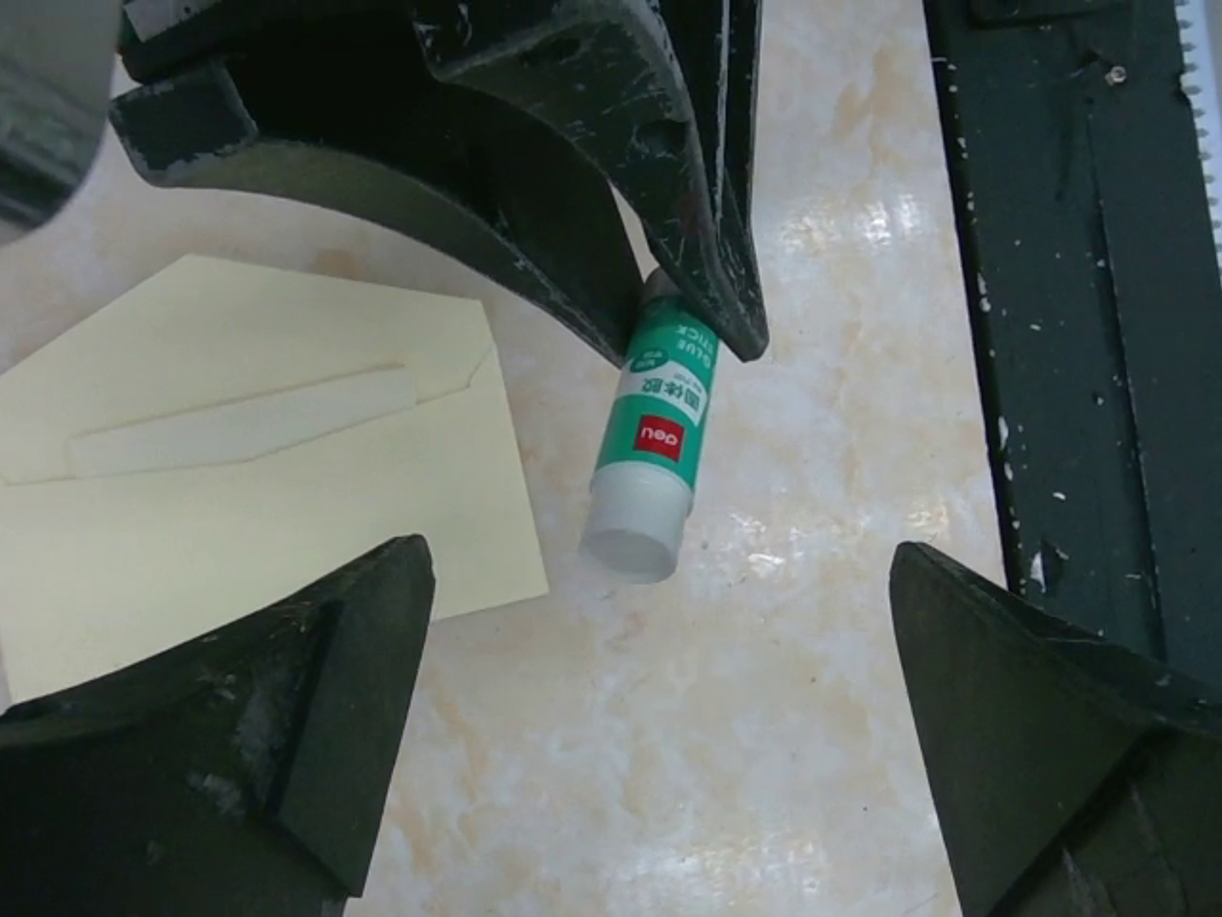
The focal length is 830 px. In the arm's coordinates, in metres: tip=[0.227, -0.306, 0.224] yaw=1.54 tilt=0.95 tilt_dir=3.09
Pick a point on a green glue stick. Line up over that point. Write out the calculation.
Green glue stick: pixel (644, 482)
Where the gripper would land: (655, 565)
Offset right in the picture ≈ -0.002 m
Offset up in the picture ≈ 0.015 m
Picture right, in the arm's axes = (cos(yaw), sin(yaw)) = (cos(1.54), sin(1.54)) = (0.031, 1.000)
Picture up, in the arm's axes = (-sin(yaw), cos(yaw)) = (-1.000, 0.031)
Move = offset right × picture right + offset up × picture up = -0.002 × (0.031, 1.000) + 0.015 × (-1.000, 0.031) = (-0.015, -0.002) m
Target = tip + move = (0.227, -0.306) + (-0.015, -0.002) = (0.212, -0.308) m
Length of the move = √((-0.015)² + (-0.002)²) = 0.015 m
Lined up before moving (within 0.02 m)? 0.015 < 0.02, so yes
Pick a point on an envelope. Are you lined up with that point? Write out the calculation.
Envelope: pixel (256, 425)
Where the gripper would land: (655, 565)
Offset right in the picture ≈ -0.160 m
Offset up in the picture ≈ 0.048 m
Picture right, in the arm's axes = (cos(yaw), sin(yaw)) = (cos(1.54), sin(1.54)) = (0.031, 1.000)
Picture up, in the arm's axes = (-sin(yaw), cos(yaw)) = (-1.000, 0.031)
Move = offset right × picture right + offset up × picture up = -0.160 × (0.031, 1.000) + 0.048 × (-1.000, 0.031) = (-0.053, -0.159) m
Target = tip + move = (0.227, -0.306) + (-0.053, -0.159) = (0.174, -0.465) m
Length of the move = √((-0.053)² + (-0.159)²) = 0.168 m
Lined up (within 0.02 m)? 0.168 ≥ 0.02, so no
